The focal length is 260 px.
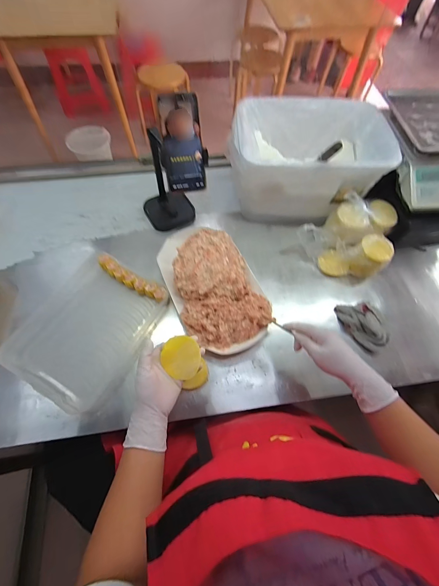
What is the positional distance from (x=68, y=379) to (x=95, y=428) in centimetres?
11.1

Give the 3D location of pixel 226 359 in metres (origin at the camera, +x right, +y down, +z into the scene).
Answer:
(0.015, 0.141, 0.567)

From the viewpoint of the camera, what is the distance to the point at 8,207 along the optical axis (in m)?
0.721

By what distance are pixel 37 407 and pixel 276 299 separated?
0.544 metres

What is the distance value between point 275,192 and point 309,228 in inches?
4.91

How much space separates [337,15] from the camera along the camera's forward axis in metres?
1.632

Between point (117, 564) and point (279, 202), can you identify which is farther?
point (279, 202)

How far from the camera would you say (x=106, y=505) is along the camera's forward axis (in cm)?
34.6

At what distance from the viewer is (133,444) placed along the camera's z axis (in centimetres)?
38.2

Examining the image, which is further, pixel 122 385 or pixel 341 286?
pixel 341 286

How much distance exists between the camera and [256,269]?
26.55 inches

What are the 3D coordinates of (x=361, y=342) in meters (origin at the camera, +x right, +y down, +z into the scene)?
(0.317, 0.109, 0.592)

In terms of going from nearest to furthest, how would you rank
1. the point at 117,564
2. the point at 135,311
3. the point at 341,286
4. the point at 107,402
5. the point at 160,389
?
the point at 117,564 < the point at 160,389 < the point at 107,402 < the point at 135,311 < the point at 341,286

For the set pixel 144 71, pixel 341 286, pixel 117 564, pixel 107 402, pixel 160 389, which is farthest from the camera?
pixel 144 71

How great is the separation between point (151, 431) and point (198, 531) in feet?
0.685

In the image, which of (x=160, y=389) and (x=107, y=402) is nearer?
(x=160, y=389)

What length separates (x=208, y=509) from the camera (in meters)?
0.219

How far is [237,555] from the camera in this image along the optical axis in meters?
0.199

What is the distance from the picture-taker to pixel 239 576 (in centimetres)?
19.0

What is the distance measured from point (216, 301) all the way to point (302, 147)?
0.561m

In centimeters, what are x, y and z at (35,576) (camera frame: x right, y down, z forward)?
(-66.1, 101.5, 94.6)

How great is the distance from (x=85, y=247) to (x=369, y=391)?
685 millimetres

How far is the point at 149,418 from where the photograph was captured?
40.1cm
